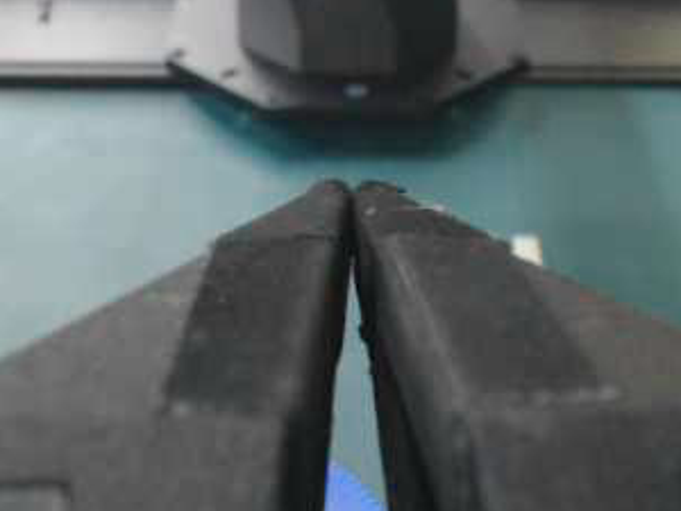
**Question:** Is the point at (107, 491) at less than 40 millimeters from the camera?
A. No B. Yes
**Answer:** A. No

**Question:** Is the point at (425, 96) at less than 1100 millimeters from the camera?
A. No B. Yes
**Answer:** B. Yes

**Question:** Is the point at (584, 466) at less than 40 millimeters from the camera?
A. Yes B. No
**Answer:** B. No

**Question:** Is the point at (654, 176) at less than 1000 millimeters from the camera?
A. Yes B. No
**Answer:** A. Yes

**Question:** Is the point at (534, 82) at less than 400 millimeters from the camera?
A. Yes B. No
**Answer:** B. No

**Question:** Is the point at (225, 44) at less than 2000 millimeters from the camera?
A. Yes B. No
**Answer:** A. Yes

